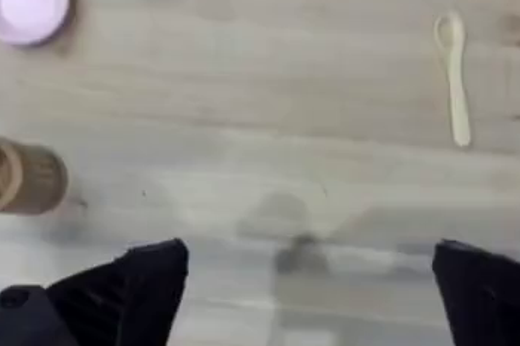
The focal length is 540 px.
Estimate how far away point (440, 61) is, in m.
0.45
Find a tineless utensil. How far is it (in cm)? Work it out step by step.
Pixel: (458, 74)
Opposite edges: (448, 12), (456, 144)
Apparent span = √((456 − 448)² + (144 − 12)²) = 132 px
Real span ≈ 11.0 cm
Depth = focal length × real span / apparent span = 540 × 11.0 / 132 = 45.0 cm
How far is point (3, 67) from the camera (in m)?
0.46
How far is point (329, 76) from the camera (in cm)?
44.9
